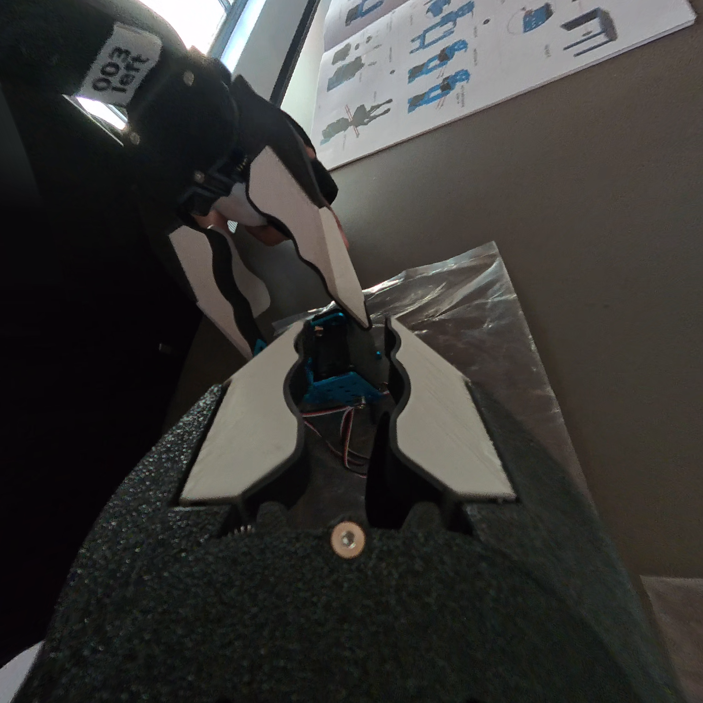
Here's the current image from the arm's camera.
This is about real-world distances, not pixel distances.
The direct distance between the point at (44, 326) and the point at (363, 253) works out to 23.1 centimeters.
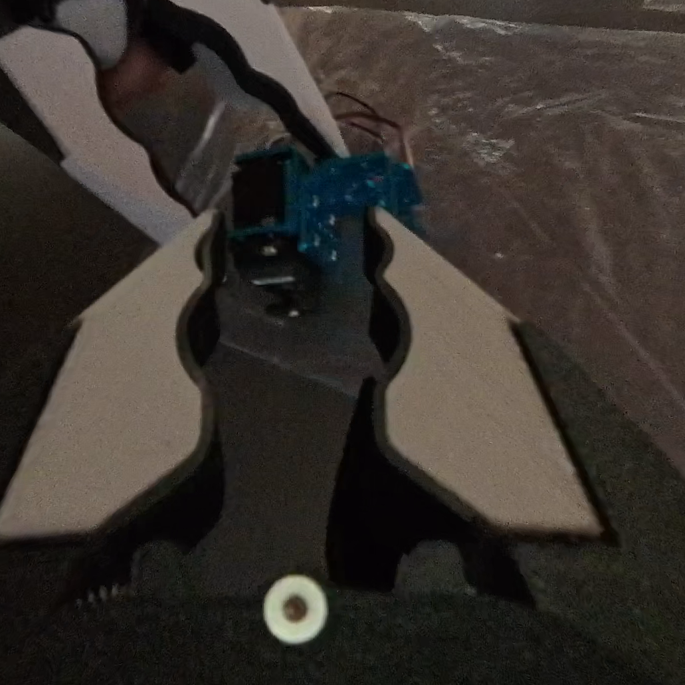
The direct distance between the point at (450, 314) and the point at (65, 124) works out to 13.4 centimeters.
